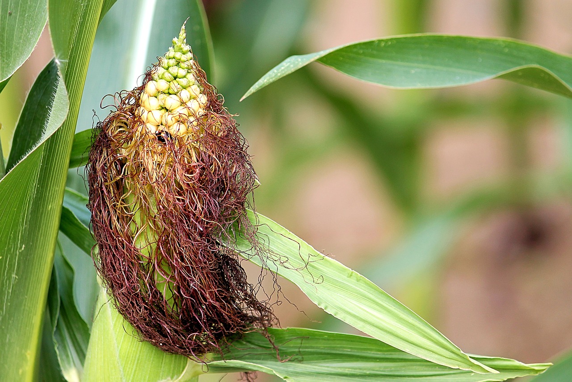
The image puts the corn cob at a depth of 34 cm.
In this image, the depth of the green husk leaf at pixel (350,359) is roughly 37 cm.
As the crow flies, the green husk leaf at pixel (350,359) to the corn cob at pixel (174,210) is 12 cm.
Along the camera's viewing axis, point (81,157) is 38 cm out.
